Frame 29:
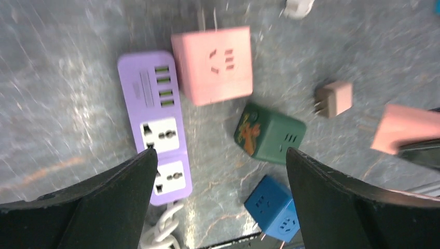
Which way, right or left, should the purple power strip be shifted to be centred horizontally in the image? Right.
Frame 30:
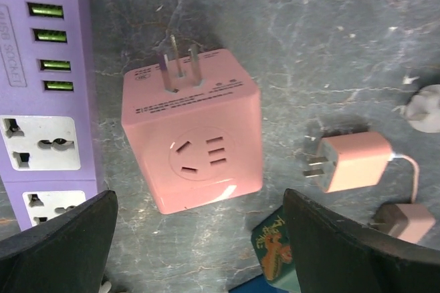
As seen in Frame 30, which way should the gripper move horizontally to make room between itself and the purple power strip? Right.
